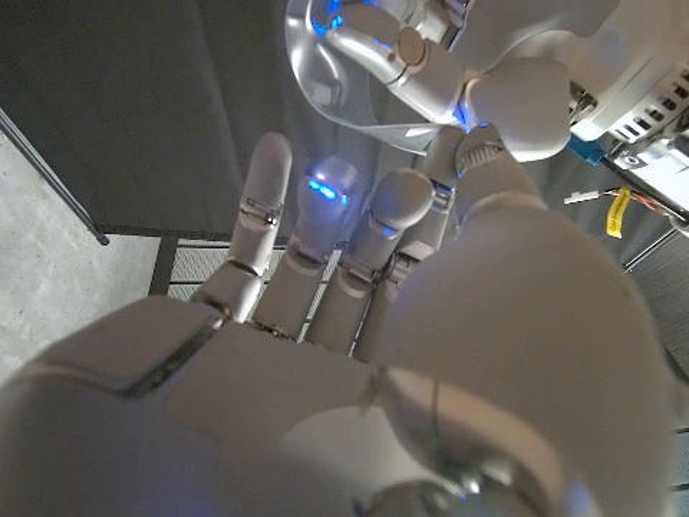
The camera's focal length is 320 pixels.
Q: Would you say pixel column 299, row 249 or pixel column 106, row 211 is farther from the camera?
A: pixel column 106, row 211
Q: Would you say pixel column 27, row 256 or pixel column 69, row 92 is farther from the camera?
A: pixel column 27, row 256
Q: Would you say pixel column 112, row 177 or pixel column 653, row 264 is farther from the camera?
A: pixel column 653, row 264
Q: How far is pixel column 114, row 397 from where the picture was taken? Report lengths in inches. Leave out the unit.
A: 2.1
